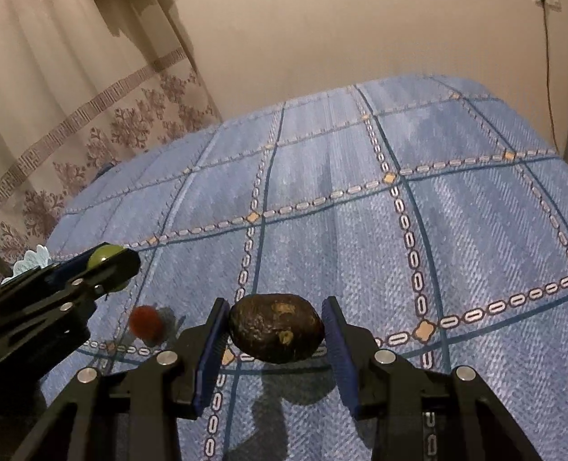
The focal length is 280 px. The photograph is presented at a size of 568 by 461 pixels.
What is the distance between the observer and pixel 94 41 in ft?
1.641

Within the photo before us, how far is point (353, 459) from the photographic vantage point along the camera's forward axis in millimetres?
102

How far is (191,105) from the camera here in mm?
1034

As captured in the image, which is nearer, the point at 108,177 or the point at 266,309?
the point at 266,309

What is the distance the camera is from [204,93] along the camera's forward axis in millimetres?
1020

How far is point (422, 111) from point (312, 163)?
0.488 feet

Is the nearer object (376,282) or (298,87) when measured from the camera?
(376,282)

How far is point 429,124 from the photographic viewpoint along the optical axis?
9.94 inches

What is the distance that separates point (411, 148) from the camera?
0.773 ft

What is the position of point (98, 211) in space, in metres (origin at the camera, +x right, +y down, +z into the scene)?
(-0.320, -0.034, 0.401)

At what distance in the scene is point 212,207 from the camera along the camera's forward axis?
0.954 ft

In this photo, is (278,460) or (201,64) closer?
(278,460)

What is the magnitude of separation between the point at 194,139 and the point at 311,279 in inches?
15.48

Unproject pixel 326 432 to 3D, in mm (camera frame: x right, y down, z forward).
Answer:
(24, 107, 118)

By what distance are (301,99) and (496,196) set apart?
36.2 centimetres

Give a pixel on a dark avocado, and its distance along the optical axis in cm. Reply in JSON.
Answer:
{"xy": [276, 334], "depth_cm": 10.3}

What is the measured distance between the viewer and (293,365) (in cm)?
15.3

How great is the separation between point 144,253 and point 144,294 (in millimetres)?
63
